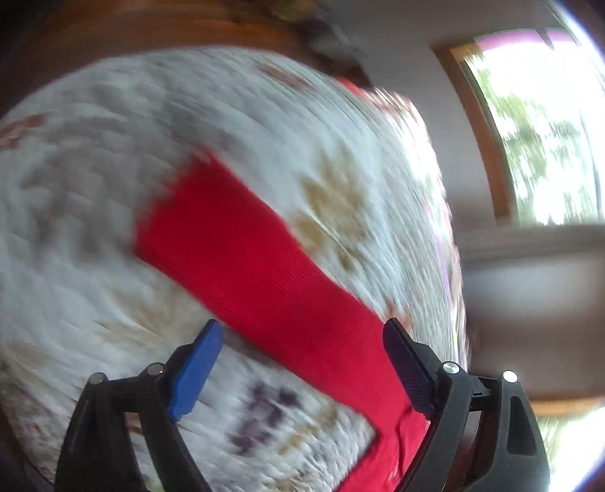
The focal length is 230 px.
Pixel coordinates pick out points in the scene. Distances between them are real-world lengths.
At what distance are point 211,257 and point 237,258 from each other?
1.9 centimetres

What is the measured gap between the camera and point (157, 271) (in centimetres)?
12.7

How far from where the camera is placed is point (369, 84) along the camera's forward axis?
1.47 m

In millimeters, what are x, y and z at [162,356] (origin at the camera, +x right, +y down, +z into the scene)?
(-97, 68, 129)

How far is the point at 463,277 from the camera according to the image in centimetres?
166.1

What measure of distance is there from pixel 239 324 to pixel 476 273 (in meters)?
2.06

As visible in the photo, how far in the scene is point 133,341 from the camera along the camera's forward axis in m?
0.12

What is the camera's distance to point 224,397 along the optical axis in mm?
147

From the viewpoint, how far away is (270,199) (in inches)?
7.02

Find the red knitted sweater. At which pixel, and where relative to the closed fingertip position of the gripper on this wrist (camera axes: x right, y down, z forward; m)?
(250, 265), offset (-0.037, -0.029, 0.035)

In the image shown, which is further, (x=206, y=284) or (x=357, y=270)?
(x=357, y=270)

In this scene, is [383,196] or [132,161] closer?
[132,161]

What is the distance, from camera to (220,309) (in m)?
0.15

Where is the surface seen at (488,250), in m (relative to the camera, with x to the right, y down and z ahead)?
(1.401, -0.057, 1.333)

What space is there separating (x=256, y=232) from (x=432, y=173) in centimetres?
116.8

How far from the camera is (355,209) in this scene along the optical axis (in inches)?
9.77

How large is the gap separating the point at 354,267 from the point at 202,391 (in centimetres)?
18.9

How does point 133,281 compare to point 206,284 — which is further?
point 206,284
